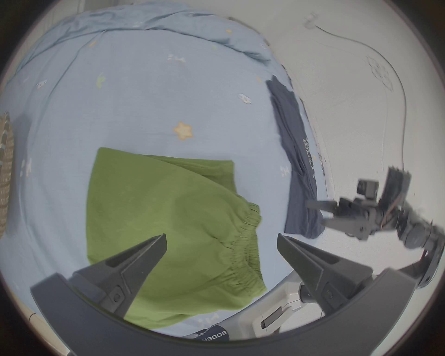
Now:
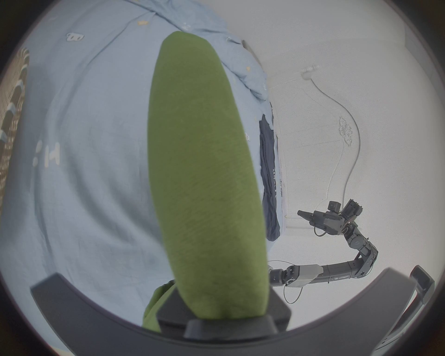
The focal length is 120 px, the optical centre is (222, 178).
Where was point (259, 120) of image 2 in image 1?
[267, 80]
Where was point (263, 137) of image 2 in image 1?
[277, 99]
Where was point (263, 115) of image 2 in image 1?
[273, 76]
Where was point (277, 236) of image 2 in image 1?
[320, 231]
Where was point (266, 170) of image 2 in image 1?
[290, 140]
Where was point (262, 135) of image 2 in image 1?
[274, 97]
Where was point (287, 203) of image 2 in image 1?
[333, 185]
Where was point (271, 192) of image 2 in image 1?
[305, 170]
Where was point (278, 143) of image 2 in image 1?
[306, 108]
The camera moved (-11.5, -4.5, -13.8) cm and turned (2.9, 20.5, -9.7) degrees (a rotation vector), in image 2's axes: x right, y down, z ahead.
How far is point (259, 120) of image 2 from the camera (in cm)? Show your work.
Same point in image 1: (267, 80)
Lens distortion: too large to triangulate
Depth by eye ≈ 64.0 cm
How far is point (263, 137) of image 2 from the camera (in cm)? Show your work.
Same point in image 1: (277, 99)
Lens distortion: too large to triangulate
Depth by eye ≈ 60.6 cm
